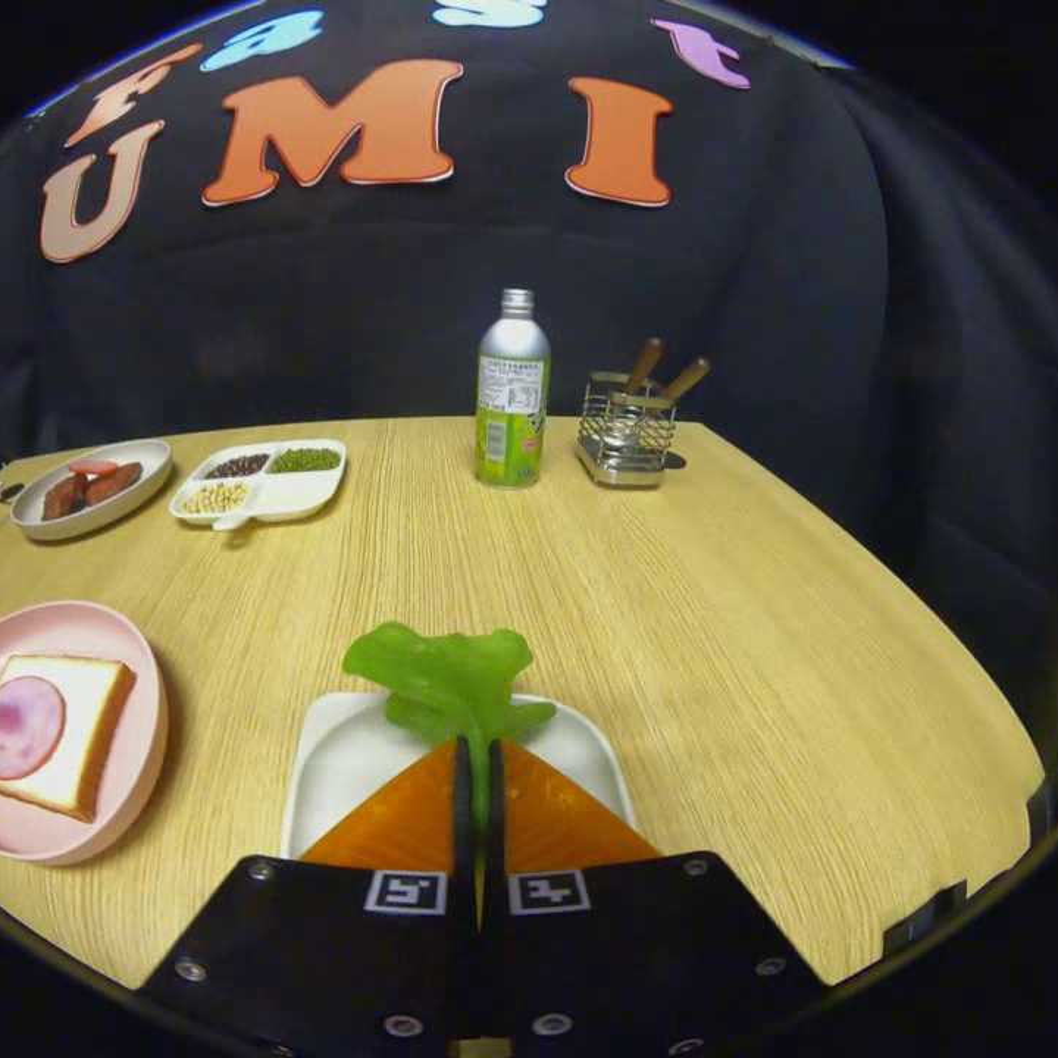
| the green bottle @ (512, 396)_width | 6.5 centimetres |
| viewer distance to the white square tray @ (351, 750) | 20.3 centimetres |
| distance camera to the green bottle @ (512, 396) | 40.9 centimetres |
